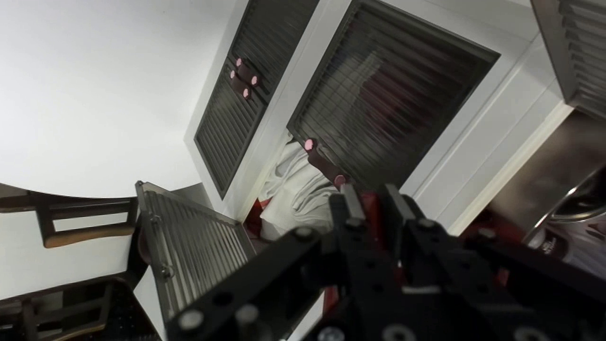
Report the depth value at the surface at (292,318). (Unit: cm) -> 11.5
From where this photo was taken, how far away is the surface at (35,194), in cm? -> 113.8
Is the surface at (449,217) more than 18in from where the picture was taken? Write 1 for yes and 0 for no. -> 0
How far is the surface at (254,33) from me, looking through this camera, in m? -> 0.631
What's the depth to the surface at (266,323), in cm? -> 9.5
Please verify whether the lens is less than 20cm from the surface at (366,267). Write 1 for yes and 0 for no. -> 1
